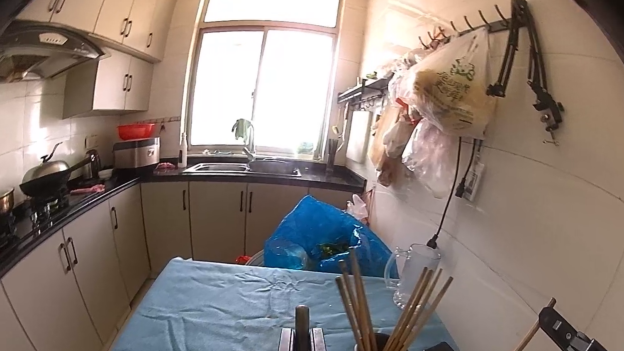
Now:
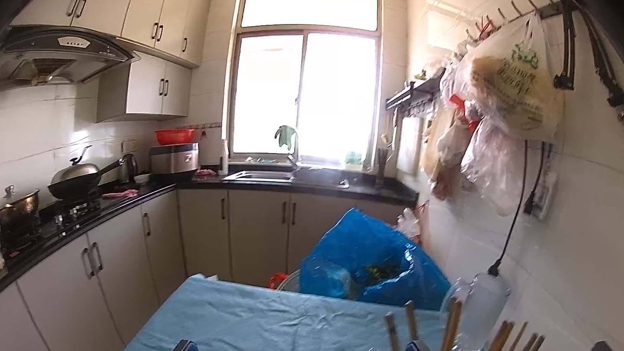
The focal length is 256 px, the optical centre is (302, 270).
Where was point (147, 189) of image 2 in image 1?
[112, 184]
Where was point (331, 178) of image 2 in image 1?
[284, 167]
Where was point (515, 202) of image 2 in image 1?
[448, 186]
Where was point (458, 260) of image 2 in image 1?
[402, 238]
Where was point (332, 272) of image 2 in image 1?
[291, 251]
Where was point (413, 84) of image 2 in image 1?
[365, 81]
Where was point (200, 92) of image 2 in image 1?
[161, 87]
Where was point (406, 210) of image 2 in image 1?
[355, 196]
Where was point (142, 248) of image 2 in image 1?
[111, 241]
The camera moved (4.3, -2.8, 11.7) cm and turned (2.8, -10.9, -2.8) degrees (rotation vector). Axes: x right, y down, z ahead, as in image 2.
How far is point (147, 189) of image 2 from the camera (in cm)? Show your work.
Same point in image 1: (112, 184)
Lens distortion: too large to triangulate
Estimated depth ≈ 120.9 cm
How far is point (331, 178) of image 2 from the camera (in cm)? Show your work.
Same point in image 1: (284, 167)
Lens distortion: small
Without the rotation = (284, 167) rotated by (-2.8, 10.9, 2.8) degrees = (337, 181)
Parallax in x = 337 - 331 = 6 px, too small to triangulate
Estimated depth ≈ 149.4 cm
